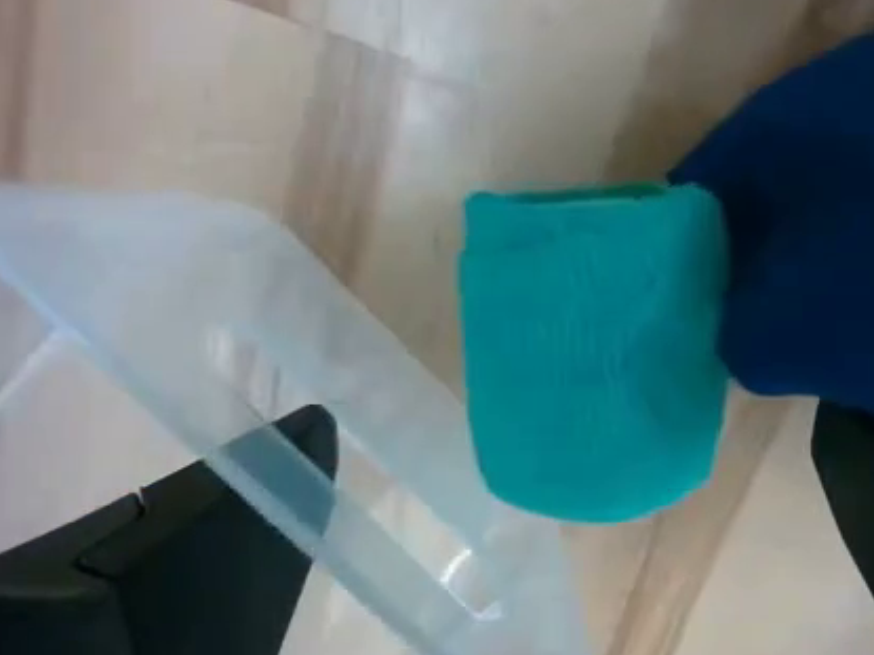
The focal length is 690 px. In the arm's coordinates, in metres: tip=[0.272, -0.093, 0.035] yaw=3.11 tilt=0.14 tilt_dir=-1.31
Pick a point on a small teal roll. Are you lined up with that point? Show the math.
Small teal roll: pixel (594, 350)
Where the gripper would land: (596, 441)
Gap right in the image ≈ -0.001 m
Gap up in the image ≈ 0.015 m
Image right, in the arm's axes = (cos(yaw), sin(yaw)) = (cos(3.11), sin(3.11)) = (-1.000, 0.032)
Image up, in the arm's axes = (-sin(yaw), cos(yaw)) = (-0.032, -1.000)
Move = gap right × image right + gap up × image up = -0.001 × (-1.000, 0.032) + 0.015 × (-0.032, -1.000) = (0.001, -0.015) m
Goal = tip + move = (0.272, -0.093) + (0.001, -0.015) = (0.273, -0.108) m
Distance to move = √(0.001² + (-0.015)²) = 0.015 m
Lined up (within 0.02 m)? 0.015 < 0.02, so yes
